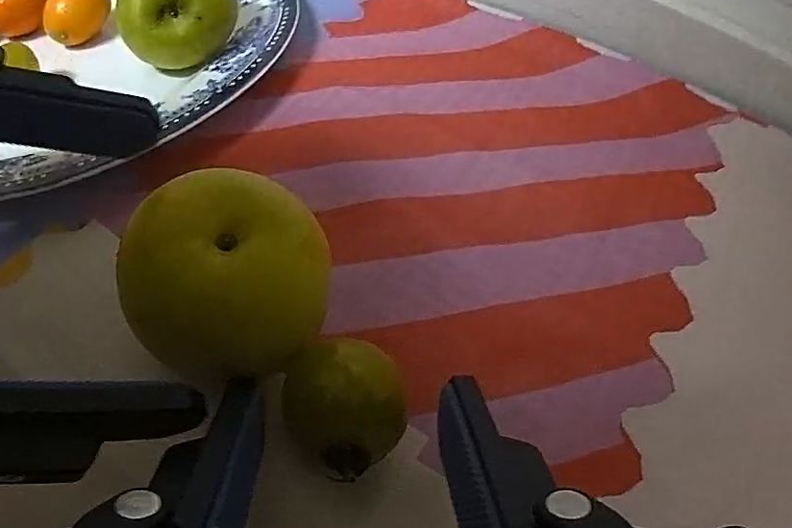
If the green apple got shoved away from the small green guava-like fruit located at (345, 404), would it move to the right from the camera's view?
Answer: no
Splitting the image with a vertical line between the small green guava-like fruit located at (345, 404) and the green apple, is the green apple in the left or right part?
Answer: left
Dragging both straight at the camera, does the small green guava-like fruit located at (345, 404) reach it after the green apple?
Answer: no
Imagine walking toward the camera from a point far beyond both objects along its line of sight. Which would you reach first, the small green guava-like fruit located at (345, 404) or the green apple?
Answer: the green apple
